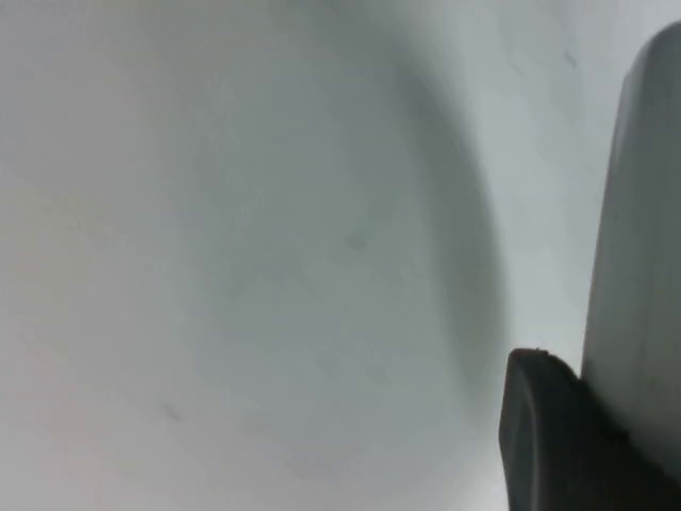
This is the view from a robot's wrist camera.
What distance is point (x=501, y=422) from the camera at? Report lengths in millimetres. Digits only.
121
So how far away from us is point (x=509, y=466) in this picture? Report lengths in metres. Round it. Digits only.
0.11
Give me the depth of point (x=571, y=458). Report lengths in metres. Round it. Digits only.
0.08
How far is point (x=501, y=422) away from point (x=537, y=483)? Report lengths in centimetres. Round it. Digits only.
5
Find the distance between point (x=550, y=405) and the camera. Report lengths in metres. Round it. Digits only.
0.09
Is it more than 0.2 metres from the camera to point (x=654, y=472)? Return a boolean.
False
